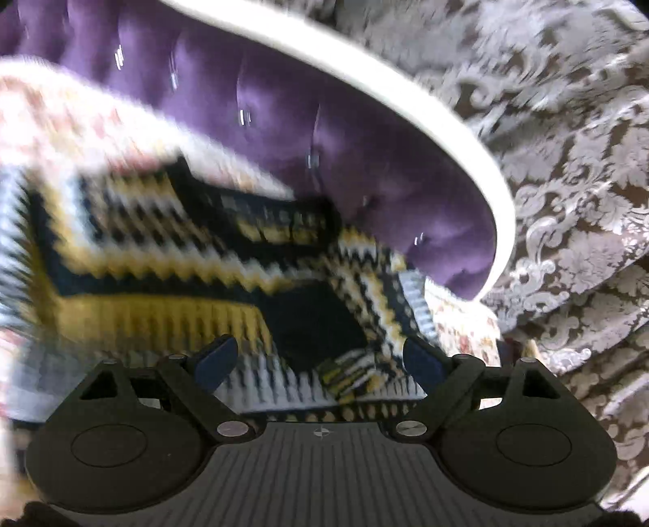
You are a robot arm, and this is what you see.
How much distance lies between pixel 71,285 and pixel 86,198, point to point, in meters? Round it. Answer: 0.07 meters
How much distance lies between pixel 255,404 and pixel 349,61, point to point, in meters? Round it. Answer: 0.34 meters
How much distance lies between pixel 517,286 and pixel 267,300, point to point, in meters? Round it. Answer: 0.50 meters
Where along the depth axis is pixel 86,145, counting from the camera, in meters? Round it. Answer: 0.20 meters
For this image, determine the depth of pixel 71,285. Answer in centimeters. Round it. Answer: 14 centimeters
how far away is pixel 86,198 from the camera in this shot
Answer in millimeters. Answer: 176 millimeters
